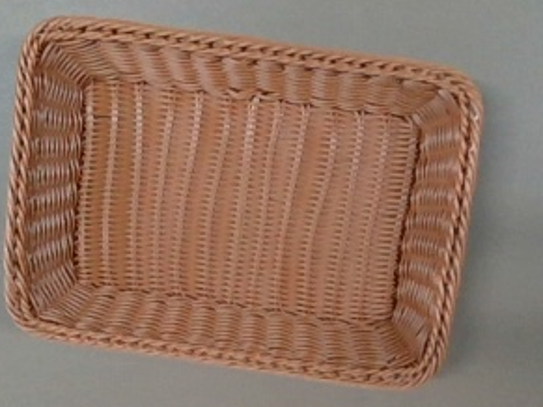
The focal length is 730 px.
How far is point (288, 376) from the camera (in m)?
0.62
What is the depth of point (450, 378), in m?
0.61
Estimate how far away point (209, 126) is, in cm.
59.1
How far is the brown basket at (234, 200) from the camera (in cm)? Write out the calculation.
True span ≈ 34.3 cm
Edges: (12, 171), (465, 233)
Span in pixels = √((465 - 12)² + (233 - 171)²) = 457 px
Depth = focal length × true span / span in pixels = 730 × 34.3 / 457 = 54.8 cm
